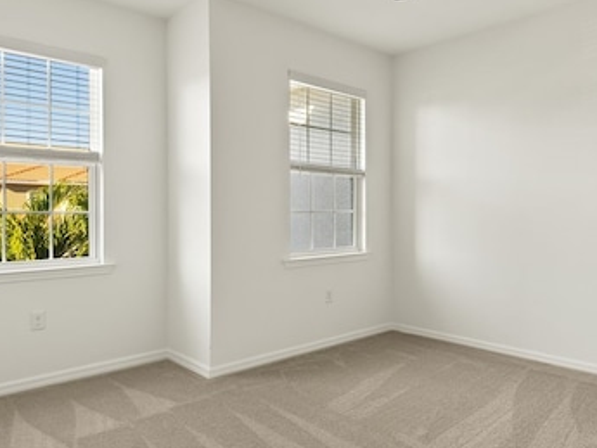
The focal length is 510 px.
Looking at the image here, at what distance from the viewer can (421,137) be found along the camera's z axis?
458 centimetres

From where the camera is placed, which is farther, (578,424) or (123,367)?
(123,367)

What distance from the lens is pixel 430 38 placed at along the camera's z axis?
4314 millimetres

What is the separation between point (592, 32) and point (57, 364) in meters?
4.35

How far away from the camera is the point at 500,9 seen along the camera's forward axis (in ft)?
11.9

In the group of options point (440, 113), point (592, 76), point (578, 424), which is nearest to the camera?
point (578, 424)

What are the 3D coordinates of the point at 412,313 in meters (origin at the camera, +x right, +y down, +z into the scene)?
(1.10, 0.85, 4.69)

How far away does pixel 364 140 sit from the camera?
15.3 ft

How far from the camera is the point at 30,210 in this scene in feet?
12.0

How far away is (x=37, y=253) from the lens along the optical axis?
3698 mm

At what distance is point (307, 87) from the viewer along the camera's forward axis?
428 centimetres

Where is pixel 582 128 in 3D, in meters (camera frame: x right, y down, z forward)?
(2.07, -0.70, 3.44)

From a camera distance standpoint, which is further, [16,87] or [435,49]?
[435,49]

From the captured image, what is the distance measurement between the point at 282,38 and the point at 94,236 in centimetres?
203

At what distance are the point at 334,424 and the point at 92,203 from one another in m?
2.32

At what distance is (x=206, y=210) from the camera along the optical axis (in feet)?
12.0

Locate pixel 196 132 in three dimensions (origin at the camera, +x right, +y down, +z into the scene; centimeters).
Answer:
(-70, -66, 374)

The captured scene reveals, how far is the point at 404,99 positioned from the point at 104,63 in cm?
254

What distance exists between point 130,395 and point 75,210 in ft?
4.46

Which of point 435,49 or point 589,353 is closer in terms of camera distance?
point 589,353

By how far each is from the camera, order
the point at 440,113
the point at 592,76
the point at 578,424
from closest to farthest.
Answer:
the point at 578,424 < the point at 592,76 < the point at 440,113

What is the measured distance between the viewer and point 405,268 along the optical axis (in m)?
4.76

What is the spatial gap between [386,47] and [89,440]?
3.78 m
